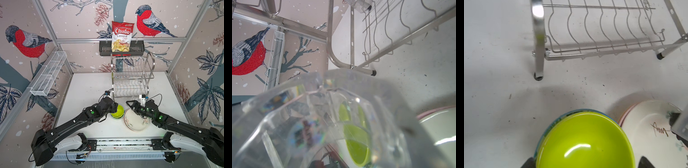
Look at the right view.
For the TCP to aim directly at the lime bowl near 584,164, the required in-plane correction is 0.1 centimeters left and 10.3 centimeters down.
The axial distance from the jaws to the lime bowl near 584,164 is 7.2 centimeters.
